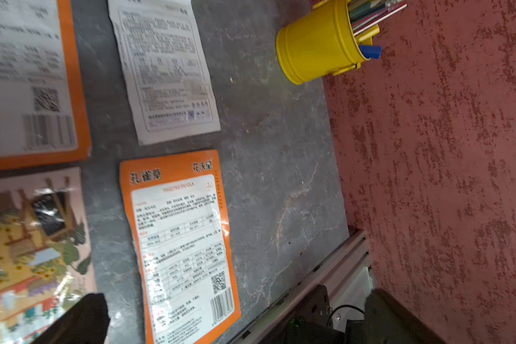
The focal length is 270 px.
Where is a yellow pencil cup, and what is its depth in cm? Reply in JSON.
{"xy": [316, 46], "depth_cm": 38.8}
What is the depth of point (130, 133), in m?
0.239
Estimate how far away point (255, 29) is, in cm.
39.6
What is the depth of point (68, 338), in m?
0.075
